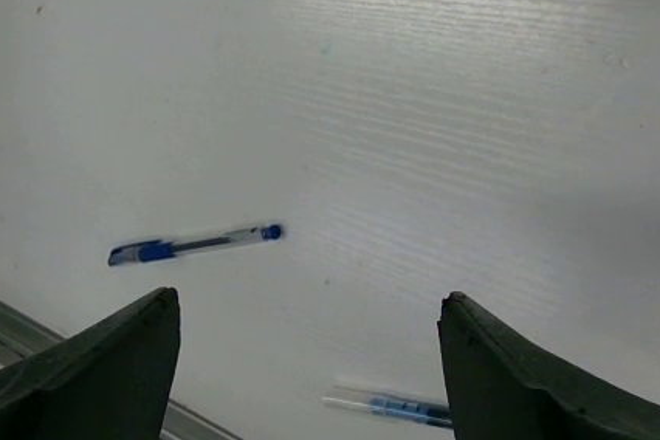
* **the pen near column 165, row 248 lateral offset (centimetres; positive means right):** -10
